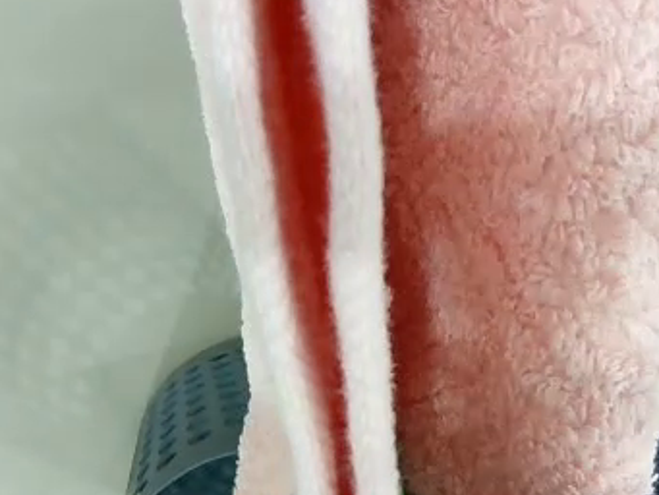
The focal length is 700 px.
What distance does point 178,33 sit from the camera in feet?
1.55

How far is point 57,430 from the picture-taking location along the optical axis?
0.51 meters

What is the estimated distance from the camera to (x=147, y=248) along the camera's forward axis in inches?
19.77

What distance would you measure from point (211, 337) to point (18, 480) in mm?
205

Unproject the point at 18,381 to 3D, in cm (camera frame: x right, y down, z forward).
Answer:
(-24.0, 10.1, 49.6)

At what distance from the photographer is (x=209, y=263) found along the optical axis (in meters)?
0.52

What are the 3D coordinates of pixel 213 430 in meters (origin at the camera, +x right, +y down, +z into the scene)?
(-0.063, 0.098, 0.366)

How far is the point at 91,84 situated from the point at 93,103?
14mm

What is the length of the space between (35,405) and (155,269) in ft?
0.48

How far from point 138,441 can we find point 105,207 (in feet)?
0.59

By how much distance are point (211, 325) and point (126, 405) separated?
0.09 meters

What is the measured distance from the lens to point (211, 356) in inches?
19.80

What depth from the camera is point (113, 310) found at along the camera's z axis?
505 mm

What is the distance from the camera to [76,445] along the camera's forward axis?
0.52 metres

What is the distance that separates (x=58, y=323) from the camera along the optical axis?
496 mm

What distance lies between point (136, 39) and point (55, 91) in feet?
0.22

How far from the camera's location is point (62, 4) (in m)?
0.45

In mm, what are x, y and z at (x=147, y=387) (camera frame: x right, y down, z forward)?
(-142, 108, 526)
